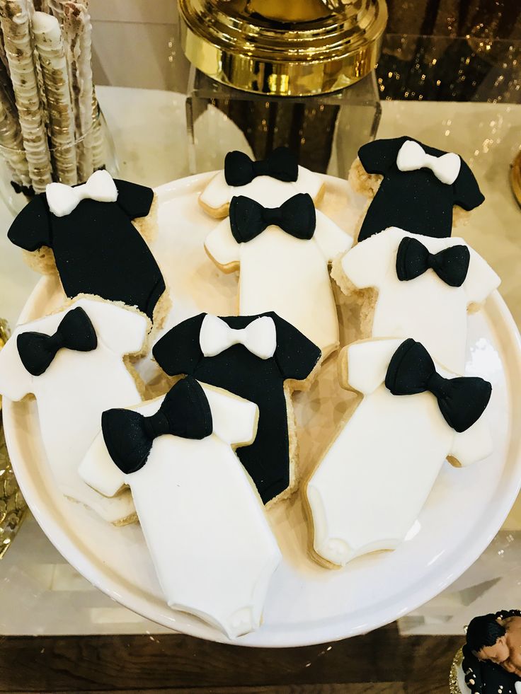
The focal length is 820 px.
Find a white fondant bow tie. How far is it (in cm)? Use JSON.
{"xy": [231, 336], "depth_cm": 35.0}
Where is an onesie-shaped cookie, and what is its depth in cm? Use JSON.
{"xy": [192, 499], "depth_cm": 32.2}
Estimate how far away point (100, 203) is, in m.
0.392
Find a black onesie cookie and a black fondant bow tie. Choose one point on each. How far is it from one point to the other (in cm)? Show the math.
Black onesie cookie: at (252, 378), depth ~ 35.1 cm
Black fondant bow tie: at (166, 420), depth ~ 32.4 cm
Offset in the image plane ~ 3.7 cm
Depth offset = 35.1 - 32.4 = 2.7 cm
Total distance = sqrt(offset in the image plane**2 + depth offset**2) = sqrt(3.7**2 + 2.7**2) = 4.6 cm
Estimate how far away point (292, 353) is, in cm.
35.5
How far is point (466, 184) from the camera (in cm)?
40.9
